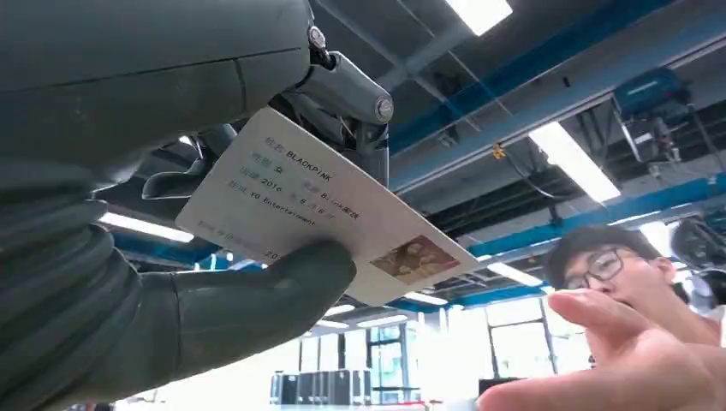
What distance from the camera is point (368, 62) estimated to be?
2.175m
